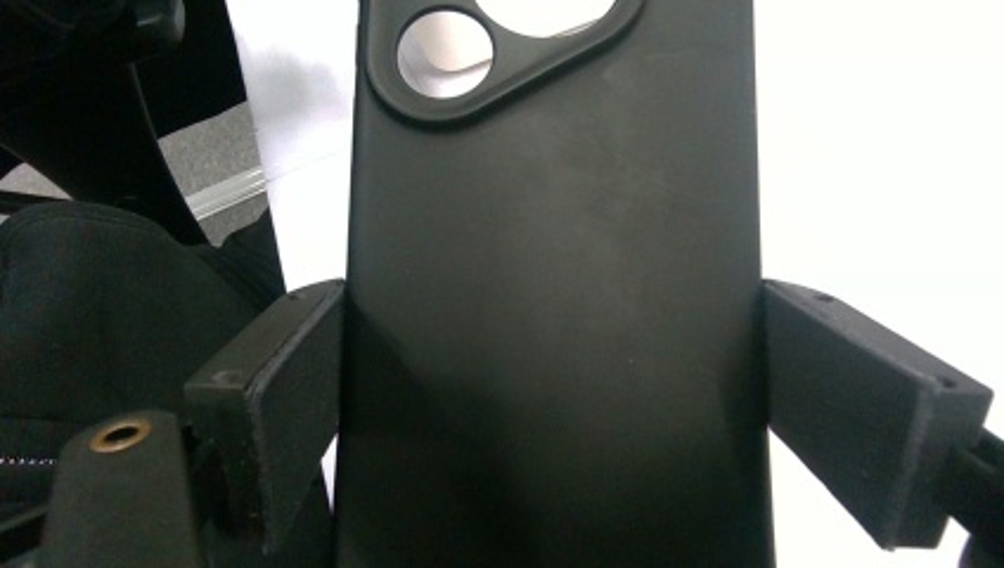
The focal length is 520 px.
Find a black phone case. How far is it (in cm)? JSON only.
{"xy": [555, 389], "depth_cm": 8.1}
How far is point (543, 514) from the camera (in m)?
0.080
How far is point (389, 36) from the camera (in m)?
0.086
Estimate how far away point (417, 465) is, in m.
0.081
